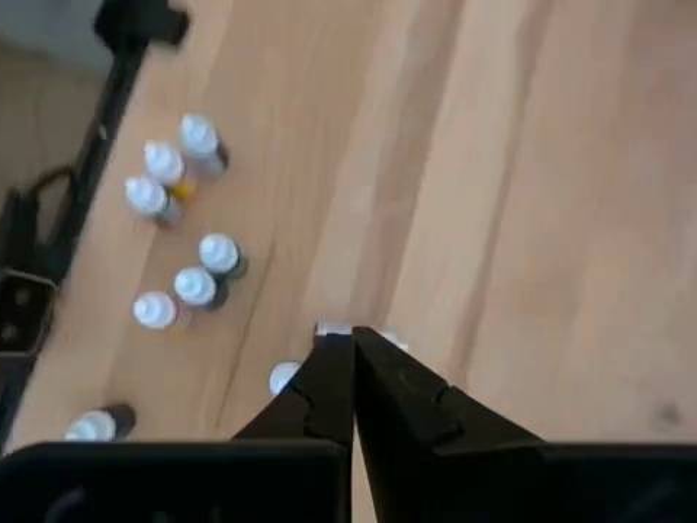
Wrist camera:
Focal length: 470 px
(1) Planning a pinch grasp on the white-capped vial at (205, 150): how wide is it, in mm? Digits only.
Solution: 19
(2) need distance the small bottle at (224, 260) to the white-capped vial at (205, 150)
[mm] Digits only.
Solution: 60
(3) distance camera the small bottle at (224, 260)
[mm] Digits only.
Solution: 228
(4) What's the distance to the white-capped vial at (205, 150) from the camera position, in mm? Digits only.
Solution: 243
